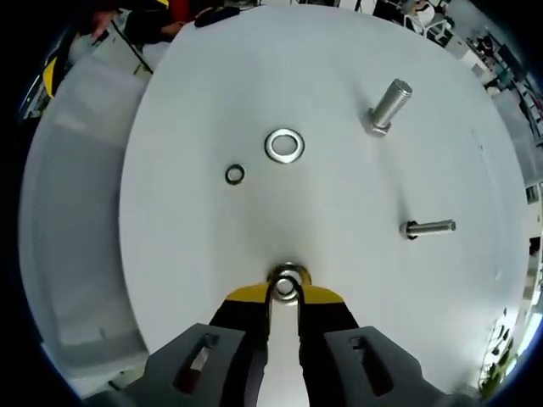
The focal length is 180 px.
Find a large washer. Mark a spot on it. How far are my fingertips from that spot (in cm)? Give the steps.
Where the fingertips would meet: at (283, 289), depth ~ 12.5 cm
Large washer: at (270, 147), depth ~ 15.8 cm
Forward = object depth - fingertip depth = 15.8 - 12.5 = 3.3 cm
Right of the fingertips ~ -1.1 cm
Down from the fingertips ~ -11.7 cm
Distance = sqrt(forward**2 + right**2 + down**2) = sqrt(3.3**2 + (-1.1)**2 + (-11.7)**2) = 12.2 cm
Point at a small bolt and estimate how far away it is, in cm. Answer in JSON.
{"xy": [432, 227], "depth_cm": 10.1}
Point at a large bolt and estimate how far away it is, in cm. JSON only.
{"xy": [389, 105], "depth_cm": 11.8}
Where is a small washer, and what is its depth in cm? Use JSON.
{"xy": [227, 175], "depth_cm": 15.5}
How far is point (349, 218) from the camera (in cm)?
14.7
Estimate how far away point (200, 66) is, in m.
0.187
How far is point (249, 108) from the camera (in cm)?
16.7
